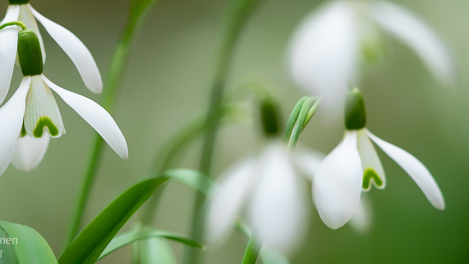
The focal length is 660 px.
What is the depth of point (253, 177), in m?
0.111
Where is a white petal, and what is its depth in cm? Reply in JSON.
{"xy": [325, 52], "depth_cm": 12.2}
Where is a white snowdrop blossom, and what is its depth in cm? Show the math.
Position in the image: (356, 44)
Edge pixels: (285, 53), (435, 34)
Span in pixels = sqrt((435 - 285)^2 + (53 - 34)^2) = 151 px
True span ≈ 2.9 cm
Distance = focal length * true span / span in pixels = 660 * 2.9 / 151 = 12.7 cm
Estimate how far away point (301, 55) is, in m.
0.127
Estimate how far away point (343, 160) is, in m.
0.083
